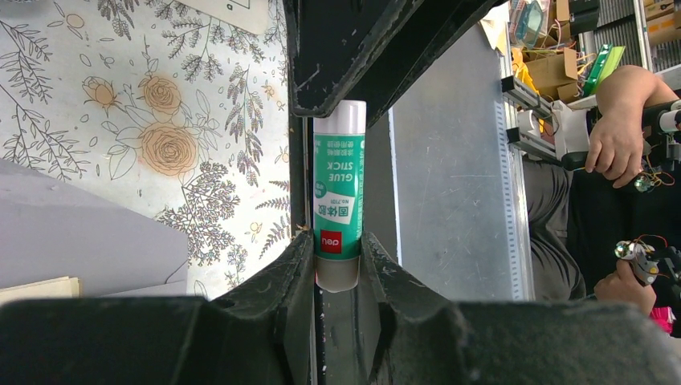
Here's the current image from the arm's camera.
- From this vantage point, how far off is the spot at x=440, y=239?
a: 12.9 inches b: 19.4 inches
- b
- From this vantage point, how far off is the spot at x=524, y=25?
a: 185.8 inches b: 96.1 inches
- b
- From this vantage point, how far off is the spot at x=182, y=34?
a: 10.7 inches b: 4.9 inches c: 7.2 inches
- a
